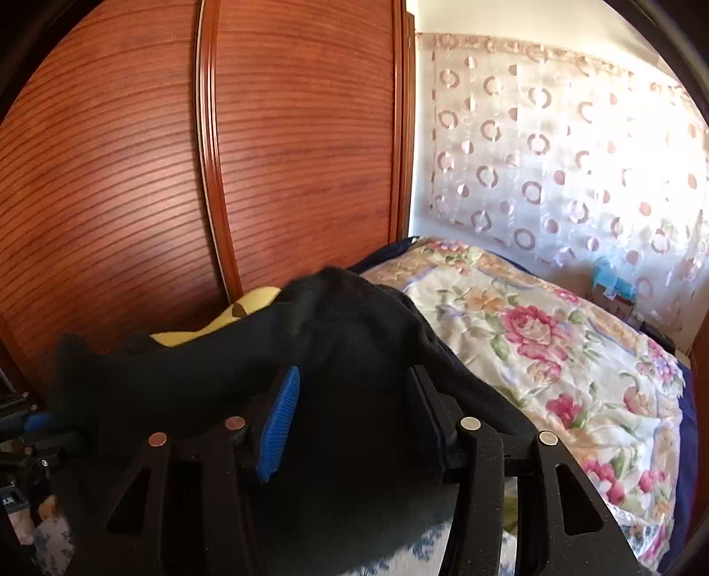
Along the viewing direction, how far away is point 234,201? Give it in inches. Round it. 17 inches from the camera.
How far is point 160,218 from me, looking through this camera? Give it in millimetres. 346 millimetres or so.
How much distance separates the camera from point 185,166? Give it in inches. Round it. Roughly 13 inches from the viewpoint.
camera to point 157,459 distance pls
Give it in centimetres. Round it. 5 centimetres or so.
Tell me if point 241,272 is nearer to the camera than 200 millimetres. no
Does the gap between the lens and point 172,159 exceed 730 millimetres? no
